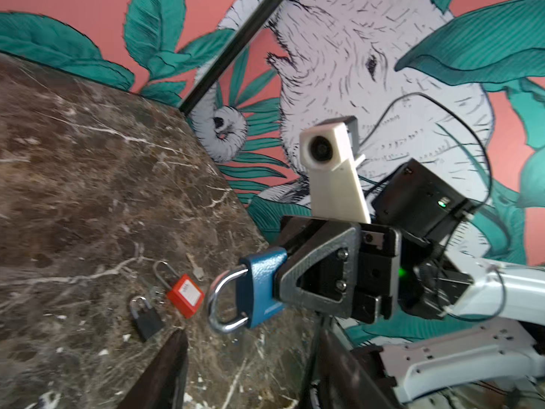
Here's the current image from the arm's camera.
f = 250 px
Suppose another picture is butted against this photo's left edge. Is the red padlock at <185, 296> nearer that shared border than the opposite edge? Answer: Yes.
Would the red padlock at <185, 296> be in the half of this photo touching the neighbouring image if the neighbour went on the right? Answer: No.
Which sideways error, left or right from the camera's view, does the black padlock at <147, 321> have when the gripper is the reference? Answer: Left.
